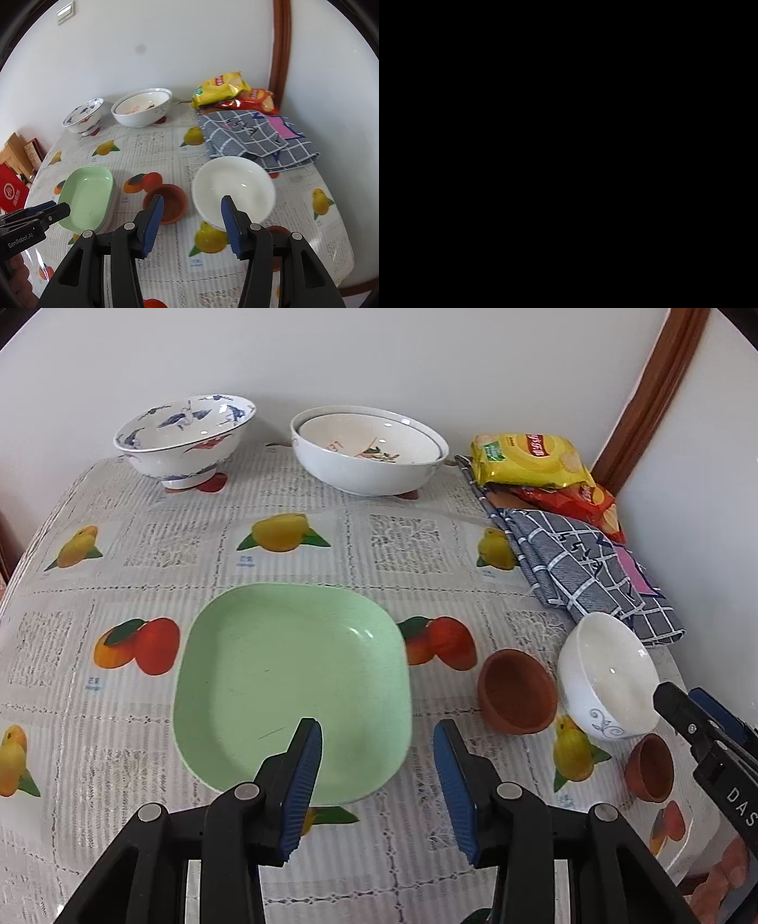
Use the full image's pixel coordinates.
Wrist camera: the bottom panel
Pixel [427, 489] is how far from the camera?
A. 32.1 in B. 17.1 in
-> B
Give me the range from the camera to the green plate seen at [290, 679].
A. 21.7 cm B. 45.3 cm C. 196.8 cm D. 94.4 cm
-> A
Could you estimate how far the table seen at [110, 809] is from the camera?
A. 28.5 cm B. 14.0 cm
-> B
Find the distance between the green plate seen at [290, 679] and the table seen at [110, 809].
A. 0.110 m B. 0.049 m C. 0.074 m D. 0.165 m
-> D
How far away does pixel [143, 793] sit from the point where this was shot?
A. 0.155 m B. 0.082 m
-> A
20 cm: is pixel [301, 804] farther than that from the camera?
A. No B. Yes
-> A
